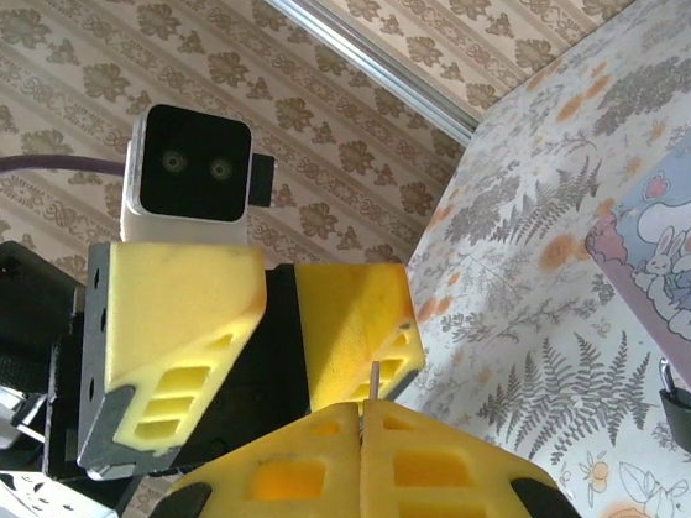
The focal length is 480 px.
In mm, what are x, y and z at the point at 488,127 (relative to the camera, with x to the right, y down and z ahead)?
(242, -221, 802)

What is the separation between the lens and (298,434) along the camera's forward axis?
0.256 ft

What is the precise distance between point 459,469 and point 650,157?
41.7 cm

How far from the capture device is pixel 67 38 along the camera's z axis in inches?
29.55

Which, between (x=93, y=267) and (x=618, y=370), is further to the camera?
(x=618, y=370)

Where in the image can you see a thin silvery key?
(375, 383)

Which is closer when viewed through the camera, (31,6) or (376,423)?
(376,423)

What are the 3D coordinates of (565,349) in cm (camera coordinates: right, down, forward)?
(16.6, 6.8, 36.2)

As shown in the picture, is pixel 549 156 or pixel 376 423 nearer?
pixel 376 423

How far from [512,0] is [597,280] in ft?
1.621

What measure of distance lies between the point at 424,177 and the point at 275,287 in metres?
0.767

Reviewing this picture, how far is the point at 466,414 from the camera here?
42.7 centimetres

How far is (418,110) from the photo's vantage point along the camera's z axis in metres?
0.925

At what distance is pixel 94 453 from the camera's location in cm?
11.9

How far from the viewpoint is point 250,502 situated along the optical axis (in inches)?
2.46

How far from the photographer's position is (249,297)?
0.330ft

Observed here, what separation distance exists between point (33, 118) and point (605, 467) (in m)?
0.829

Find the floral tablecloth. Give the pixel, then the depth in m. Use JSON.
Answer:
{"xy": [535, 307], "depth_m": 0.424}

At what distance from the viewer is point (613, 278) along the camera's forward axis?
0.248 meters

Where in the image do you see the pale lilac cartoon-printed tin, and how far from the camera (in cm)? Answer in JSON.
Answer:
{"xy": [684, 257], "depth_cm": 21.6}
